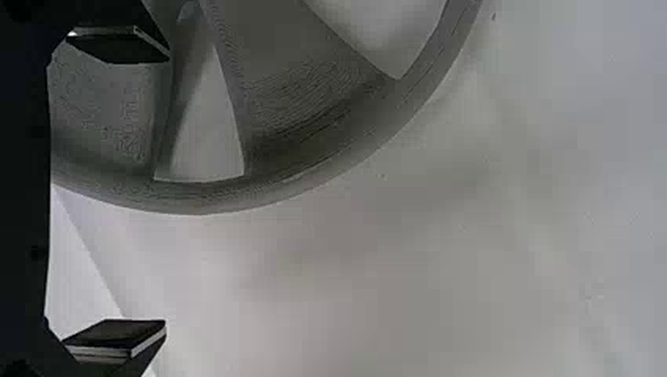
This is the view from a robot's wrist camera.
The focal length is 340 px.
> Say the depth of pixel x=142, y=201. (in centimetres)
16.2 cm
> the camera and pixel x=327, y=172 less than 39 cm apart?
Yes
> Find the real distance, not the image one, between the wheel @ x=283, y=95 and pixel x=345, y=197. (in centimetres)
6.5 cm
> Distance between pixel x=595, y=85 and pixel x=142, y=201 please
(in centimetres)
25.0 cm
